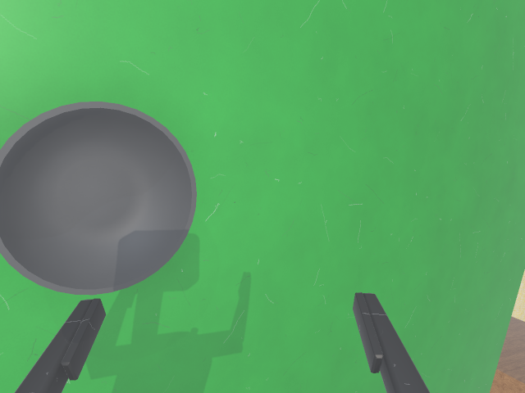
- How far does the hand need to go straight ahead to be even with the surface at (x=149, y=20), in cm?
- Roughly 15.7 cm.
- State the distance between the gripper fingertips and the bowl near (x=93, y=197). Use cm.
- Roughly 13.5 cm.
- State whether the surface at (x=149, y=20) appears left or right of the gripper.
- Left.
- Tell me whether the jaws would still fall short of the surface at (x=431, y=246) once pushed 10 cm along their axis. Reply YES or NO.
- YES.
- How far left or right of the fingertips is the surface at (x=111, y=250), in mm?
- 76 mm left.
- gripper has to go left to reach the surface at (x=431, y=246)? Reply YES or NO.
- NO.
